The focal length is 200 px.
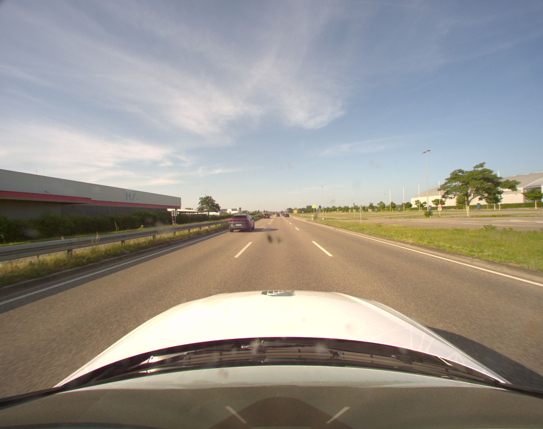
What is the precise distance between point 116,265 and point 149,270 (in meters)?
1.43

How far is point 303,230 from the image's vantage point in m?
17.9

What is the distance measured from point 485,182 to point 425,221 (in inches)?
610

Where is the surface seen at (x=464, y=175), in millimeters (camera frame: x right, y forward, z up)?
(32796, 35264, 6547)

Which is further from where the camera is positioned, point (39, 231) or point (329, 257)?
point (39, 231)

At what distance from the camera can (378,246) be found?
903cm

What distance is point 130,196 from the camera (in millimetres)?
52874

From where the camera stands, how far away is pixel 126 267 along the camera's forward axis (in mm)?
5946

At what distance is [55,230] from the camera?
2588 cm

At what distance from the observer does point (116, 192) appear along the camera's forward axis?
158ft

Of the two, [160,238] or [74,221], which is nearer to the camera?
[160,238]

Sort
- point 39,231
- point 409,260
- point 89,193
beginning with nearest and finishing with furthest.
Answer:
point 409,260
point 39,231
point 89,193

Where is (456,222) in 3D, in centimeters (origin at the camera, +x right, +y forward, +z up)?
(1943, 2182, -99)

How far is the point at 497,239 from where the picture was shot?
10347 millimetres

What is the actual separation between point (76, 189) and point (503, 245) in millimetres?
56989

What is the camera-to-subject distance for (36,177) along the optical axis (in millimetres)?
32407

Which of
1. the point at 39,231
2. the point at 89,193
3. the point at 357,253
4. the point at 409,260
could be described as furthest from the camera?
the point at 89,193

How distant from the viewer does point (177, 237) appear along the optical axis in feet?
37.5

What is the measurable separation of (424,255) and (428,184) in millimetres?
68763

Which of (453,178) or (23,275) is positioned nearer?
(23,275)

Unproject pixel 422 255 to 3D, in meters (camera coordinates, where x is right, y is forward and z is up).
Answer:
(5.12, 7.09, -1.46)

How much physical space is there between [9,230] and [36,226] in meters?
2.50

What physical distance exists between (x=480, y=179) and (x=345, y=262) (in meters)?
39.5
